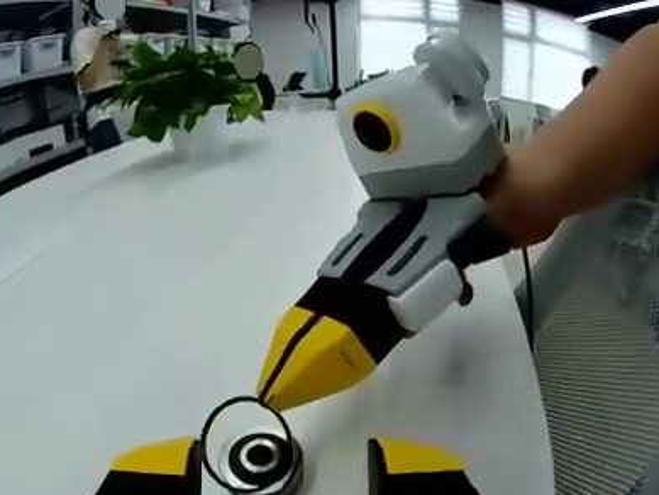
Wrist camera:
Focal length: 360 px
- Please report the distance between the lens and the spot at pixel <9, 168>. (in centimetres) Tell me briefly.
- 147.6 centimetres or so.
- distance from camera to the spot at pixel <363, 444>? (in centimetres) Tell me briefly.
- About 17.8 centimetres.
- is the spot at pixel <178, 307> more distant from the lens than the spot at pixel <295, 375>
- yes
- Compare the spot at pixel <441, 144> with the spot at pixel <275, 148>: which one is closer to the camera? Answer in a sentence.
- The spot at pixel <441, 144> is the nearer one.
